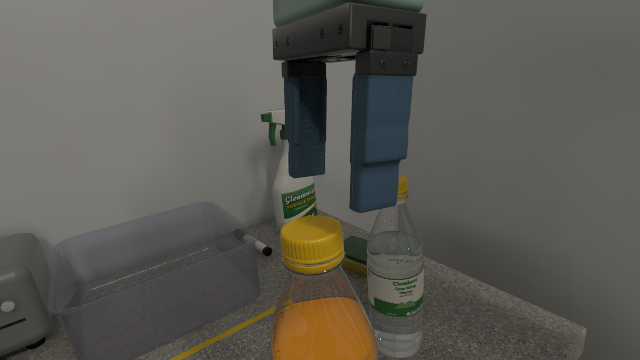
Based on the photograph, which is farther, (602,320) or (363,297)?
(602,320)

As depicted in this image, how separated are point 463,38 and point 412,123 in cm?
26.5

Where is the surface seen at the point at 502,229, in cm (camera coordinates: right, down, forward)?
(46.2, 12.5, 85.2)

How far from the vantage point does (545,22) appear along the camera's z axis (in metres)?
0.674

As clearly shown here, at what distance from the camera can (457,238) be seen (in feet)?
3.181

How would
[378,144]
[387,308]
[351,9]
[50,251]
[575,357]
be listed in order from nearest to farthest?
[351,9] < [378,144] < [387,308] < [575,357] < [50,251]

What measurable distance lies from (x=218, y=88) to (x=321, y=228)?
0.587 metres

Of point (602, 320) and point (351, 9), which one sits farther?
point (602, 320)

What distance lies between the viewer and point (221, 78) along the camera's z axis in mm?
711

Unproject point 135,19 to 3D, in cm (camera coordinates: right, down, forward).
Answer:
(-33.0, -28.7, 60.3)

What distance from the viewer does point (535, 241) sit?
793mm

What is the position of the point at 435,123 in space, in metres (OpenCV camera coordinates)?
(0.321, -0.157, 0.937)

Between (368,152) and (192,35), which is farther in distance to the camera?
(192,35)

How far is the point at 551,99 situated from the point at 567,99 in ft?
0.093

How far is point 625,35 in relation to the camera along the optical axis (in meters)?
0.584

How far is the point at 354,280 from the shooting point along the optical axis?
0.560m

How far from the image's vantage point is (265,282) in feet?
1.892

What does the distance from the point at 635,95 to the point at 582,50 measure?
12.1 centimetres

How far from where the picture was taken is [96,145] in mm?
604

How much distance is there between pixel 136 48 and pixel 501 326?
73.3cm

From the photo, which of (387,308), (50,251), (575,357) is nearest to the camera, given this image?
(387,308)

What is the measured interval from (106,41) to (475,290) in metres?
0.733

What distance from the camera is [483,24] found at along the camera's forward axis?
77.0cm
